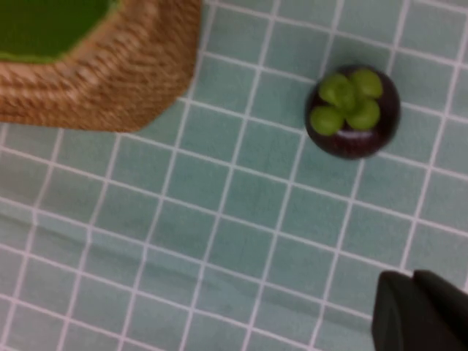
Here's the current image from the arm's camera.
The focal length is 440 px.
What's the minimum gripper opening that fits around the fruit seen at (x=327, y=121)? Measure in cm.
2.2 cm

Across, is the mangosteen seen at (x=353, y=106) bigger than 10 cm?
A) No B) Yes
A) No

